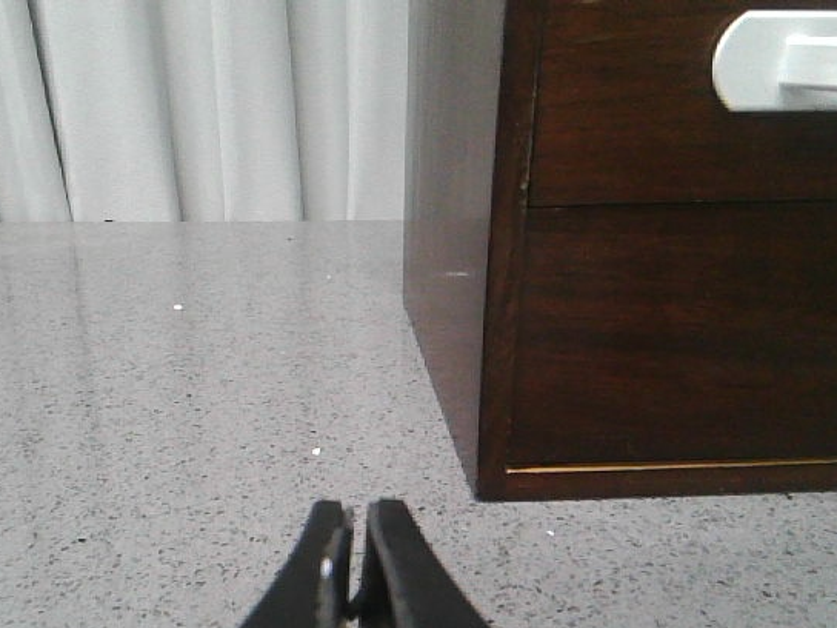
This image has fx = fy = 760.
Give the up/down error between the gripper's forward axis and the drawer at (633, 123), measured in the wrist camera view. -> Nudge it 2.0 inches up.
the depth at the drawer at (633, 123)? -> Depth: 9.8 inches.
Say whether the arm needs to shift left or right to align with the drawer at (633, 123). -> Right!
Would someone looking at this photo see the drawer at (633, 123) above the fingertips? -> Yes.
